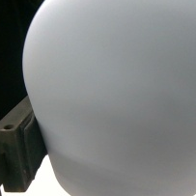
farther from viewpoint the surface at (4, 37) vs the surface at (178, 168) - The surface at (4, 37).
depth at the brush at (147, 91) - 0.060 m.
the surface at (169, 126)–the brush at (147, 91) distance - 0.014 m.
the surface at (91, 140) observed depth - 0.070 m.
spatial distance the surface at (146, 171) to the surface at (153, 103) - 0.027 m.
